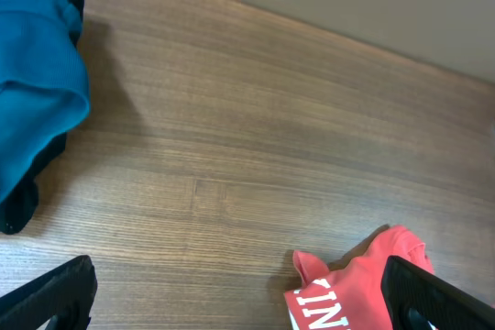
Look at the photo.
Cutting the print down the middle and keeping only the left piece, would you still have most of the blue garment at (14, 55)?
Yes
After turning this image 90 degrees to the right, is the red cloth at (337, 302) in the top or bottom half?
Bottom
